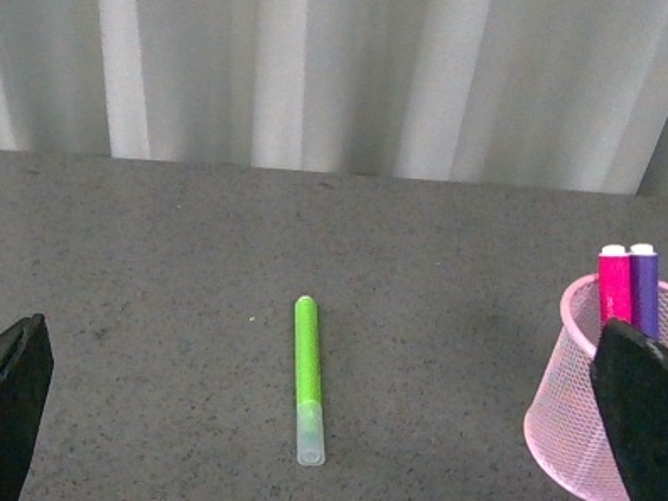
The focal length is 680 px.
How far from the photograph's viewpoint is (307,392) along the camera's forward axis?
0.424 m

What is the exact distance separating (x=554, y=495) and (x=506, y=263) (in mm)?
221

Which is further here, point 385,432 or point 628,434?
point 385,432

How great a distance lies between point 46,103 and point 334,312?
0.380 metres

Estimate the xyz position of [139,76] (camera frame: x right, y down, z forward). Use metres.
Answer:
(-0.178, -0.159, 0.591)

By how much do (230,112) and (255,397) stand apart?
1.146ft

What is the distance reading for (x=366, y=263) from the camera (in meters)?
0.556

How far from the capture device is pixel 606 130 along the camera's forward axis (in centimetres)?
66.5

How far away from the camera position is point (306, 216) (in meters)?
0.604

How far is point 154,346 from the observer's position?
17.74 inches

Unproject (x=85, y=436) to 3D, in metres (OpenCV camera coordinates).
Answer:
(-0.145, 0.108, 0.385)

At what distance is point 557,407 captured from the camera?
38.8cm

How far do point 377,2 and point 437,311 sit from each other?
28.1 centimetres

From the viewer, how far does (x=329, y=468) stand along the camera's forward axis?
391mm

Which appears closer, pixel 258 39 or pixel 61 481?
pixel 61 481

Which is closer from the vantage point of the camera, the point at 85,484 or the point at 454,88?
the point at 85,484

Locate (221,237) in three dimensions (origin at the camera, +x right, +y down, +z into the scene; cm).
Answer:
(-9.5, -1.2, 56.5)

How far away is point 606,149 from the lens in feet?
2.208

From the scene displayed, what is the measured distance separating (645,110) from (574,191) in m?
0.099

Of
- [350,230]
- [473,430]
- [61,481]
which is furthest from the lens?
[350,230]

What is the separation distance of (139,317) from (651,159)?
1.790 feet

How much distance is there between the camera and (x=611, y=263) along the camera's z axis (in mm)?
365

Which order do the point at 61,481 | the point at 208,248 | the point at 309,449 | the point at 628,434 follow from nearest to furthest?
the point at 628,434 → the point at 61,481 → the point at 309,449 → the point at 208,248
